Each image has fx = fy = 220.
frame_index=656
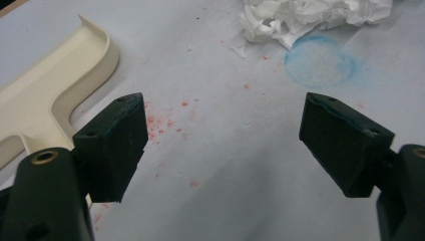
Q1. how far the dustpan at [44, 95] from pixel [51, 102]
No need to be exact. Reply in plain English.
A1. Roughly 2in.

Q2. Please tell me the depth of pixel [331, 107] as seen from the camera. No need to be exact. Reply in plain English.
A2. Pixel [331, 107] sits about 3in away.

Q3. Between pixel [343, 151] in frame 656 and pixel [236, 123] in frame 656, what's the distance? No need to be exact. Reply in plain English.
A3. It's about 3in.

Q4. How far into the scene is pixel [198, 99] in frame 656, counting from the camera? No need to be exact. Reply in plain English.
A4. 6in.

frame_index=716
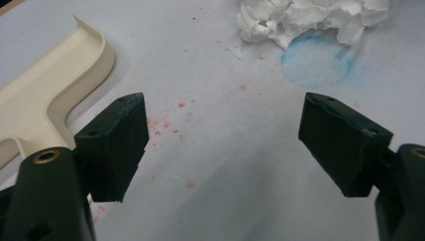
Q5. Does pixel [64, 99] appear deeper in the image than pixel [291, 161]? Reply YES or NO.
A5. YES

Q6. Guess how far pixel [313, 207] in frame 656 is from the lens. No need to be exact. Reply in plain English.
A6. Close to 4in.

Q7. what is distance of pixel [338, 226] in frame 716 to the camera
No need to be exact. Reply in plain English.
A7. Its depth is about 4in.

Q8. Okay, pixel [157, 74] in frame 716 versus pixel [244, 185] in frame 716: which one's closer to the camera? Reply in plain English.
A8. Closer: pixel [244, 185] in frame 716

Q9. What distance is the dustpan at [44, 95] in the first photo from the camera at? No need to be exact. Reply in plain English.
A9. About 8in.

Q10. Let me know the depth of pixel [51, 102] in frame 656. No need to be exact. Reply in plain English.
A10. 6in or so.

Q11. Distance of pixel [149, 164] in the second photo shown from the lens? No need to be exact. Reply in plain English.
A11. Somewhere near 5in.

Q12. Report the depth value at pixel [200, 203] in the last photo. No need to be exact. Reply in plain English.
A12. It's roughly 5in from the lens.

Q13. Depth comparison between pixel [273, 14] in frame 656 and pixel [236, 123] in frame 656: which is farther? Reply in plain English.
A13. It's pixel [273, 14] in frame 656.

